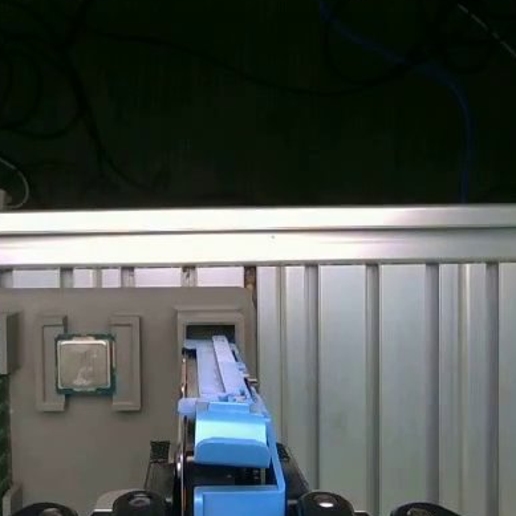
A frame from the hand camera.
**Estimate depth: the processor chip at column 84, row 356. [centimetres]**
32.3 cm

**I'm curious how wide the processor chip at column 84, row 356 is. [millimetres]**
34 mm

